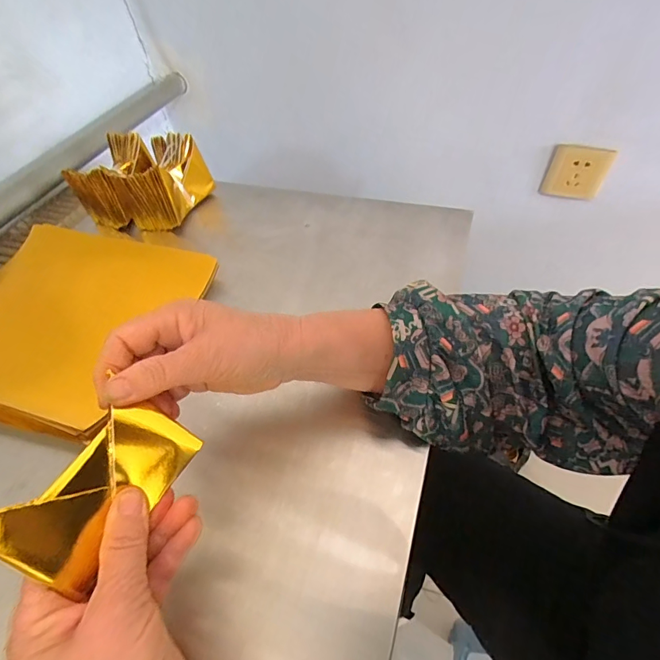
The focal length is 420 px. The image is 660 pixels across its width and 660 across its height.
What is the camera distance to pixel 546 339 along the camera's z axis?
0.30 m

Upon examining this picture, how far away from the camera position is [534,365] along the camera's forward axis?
0.31m

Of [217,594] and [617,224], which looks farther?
[617,224]

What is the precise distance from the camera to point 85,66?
655mm

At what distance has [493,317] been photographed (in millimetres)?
316

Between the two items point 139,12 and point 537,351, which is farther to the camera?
point 139,12

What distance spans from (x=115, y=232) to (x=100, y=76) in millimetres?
328

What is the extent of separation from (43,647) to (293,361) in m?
0.18

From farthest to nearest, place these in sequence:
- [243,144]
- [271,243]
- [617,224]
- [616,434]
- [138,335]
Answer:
[243,144], [617,224], [271,243], [616,434], [138,335]

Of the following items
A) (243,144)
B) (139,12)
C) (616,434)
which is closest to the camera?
(616,434)

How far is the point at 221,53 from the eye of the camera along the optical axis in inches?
27.95

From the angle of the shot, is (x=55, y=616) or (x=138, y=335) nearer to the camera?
(x=55, y=616)

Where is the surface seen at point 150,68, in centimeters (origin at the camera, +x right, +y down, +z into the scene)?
(-32.0, -46.5, 74.3)

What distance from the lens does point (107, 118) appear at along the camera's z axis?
67.0 centimetres

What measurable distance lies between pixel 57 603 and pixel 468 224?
487 millimetres

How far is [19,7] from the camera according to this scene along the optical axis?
0.56m

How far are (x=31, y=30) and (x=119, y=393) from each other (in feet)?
2.07

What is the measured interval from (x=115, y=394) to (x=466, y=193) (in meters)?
0.78

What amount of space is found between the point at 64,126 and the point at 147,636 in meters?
0.71

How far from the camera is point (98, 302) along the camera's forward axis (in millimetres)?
428

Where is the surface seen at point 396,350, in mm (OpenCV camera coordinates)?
(47, 15, 295)

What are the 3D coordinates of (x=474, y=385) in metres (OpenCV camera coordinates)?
(0.108, 0.041, 0.312)

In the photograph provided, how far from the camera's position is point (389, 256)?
463 mm
